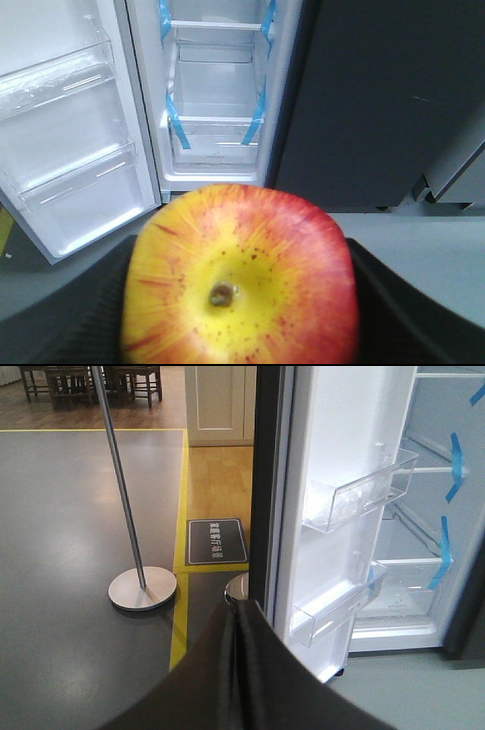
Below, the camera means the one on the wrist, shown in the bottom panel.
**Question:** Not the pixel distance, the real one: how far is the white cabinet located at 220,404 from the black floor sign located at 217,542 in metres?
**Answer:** 1.73 meters

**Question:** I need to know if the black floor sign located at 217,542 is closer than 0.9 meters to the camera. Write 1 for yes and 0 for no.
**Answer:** 0

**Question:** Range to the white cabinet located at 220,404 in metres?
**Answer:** 3.25 meters

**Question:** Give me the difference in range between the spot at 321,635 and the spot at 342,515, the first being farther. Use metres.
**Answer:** 0.15 meters

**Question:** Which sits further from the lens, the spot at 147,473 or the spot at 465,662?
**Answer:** The spot at 147,473

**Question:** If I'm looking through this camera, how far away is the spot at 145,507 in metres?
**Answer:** 2.33 meters

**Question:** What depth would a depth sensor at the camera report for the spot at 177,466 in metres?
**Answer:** 2.92 meters

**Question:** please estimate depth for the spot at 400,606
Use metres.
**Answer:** 1.24 meters

